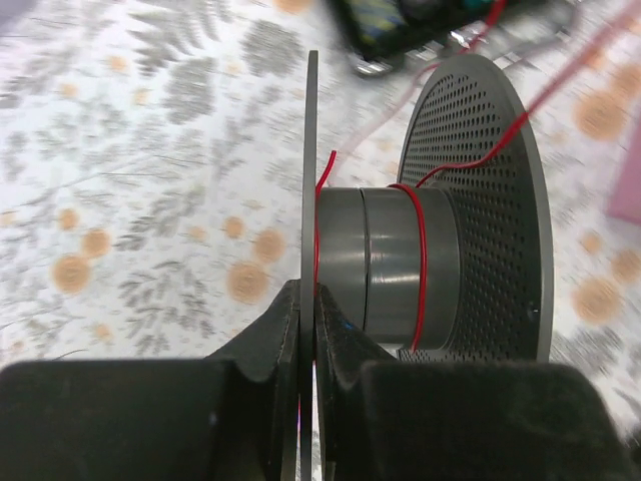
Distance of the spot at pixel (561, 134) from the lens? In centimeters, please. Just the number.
36.5

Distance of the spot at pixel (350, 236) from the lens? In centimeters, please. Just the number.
17.6

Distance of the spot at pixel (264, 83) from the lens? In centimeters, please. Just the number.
38.7

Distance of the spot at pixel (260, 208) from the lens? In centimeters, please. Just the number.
38.4

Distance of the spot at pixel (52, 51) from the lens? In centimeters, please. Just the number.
40.4

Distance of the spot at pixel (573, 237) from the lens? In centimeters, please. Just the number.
36.2

